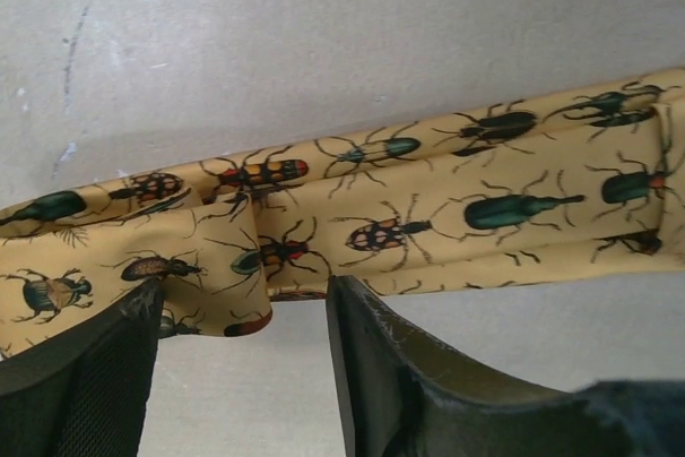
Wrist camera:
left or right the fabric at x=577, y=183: right
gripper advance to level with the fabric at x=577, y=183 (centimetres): 1.8
